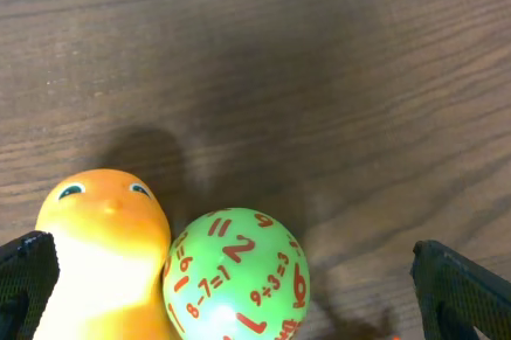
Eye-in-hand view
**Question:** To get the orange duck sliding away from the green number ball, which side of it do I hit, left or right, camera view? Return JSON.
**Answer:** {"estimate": "right"}

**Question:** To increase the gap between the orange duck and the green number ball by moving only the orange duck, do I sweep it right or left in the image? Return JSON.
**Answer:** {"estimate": "left"}

